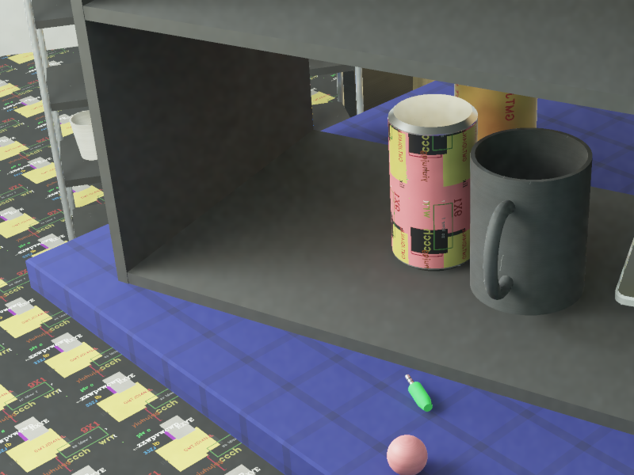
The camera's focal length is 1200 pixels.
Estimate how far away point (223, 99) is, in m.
1.011
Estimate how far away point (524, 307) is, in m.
0.862
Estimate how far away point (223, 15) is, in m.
0.803
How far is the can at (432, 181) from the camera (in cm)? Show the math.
Physical size ≈ 13.4 cm
Edge pixels: (432, 94), (432, 271)
Apparent size = 271 - 94 = 177 px
Depth = focal length × physical size / apparent size = 1200 × 13.4 / 177 = 90.8 cm
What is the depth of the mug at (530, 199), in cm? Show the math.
Physical size ≈ 13.7 cm
Edge pixels: (528, 314), (532, 128)
Apparent size = √((532 - 528)² + (314 - 128)²) = 186 px
Depth = focal length × physical size / apparent size = 1200 × 13.7 / 186 = 88.4 cm
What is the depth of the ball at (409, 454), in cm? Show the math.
Physical size ≈ 2.4 cm
Edge pixels: (387, 454), (426, 454)
Apparent size = 426 - 387 = 39 px
Depth = focal length × physical size / apparent size = 1200 × 2.4 / 39 = 73.8 cm
